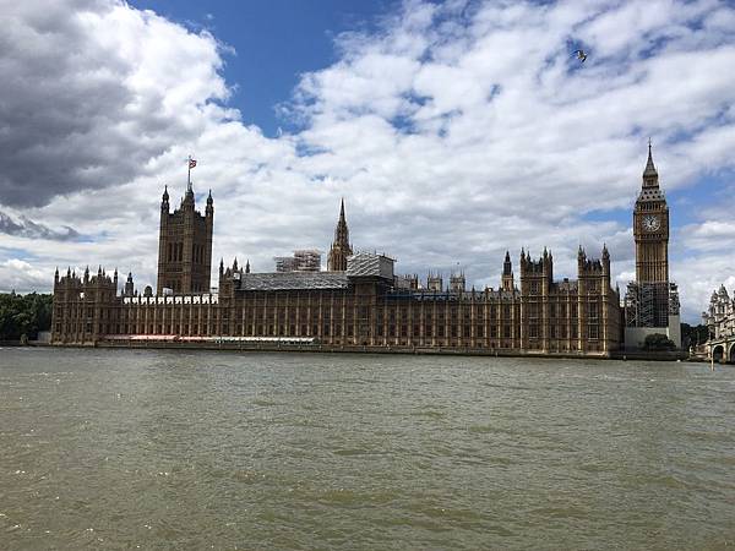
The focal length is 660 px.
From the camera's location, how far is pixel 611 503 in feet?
55.7

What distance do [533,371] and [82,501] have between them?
56.7 m

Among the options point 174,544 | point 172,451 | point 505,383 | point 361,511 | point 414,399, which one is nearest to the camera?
point 174,544

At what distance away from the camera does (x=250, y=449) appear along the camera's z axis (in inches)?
891

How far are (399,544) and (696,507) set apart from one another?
820 centimetres

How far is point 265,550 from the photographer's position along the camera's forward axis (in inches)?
528

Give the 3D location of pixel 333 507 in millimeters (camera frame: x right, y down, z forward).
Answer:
(-830, 5720, 16359)

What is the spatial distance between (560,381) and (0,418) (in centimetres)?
4063

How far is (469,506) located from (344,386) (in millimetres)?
30288

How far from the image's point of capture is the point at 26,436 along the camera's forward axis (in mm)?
24422

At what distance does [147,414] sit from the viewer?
30328mm

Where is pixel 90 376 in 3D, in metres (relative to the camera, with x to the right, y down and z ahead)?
(-21.78, 7.93, 52.12)

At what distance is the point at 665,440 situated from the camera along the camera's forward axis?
26094 millimetres

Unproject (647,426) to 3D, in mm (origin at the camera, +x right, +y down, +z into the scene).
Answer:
(12377, 6690, 29359)

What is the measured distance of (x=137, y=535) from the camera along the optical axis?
14.1m

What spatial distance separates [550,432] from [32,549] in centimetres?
1978

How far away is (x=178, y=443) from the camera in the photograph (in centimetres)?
2347

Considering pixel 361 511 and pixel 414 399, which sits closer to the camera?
pixel 361 511

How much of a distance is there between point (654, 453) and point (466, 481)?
8.64 meters

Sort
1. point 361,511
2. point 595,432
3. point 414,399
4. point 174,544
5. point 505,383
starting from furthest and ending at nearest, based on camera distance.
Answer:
point 505,383
point 414,399
point 595,432
point 361,511
point 174,544

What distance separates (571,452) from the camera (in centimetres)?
2305

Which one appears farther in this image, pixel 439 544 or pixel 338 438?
pixel 338 438
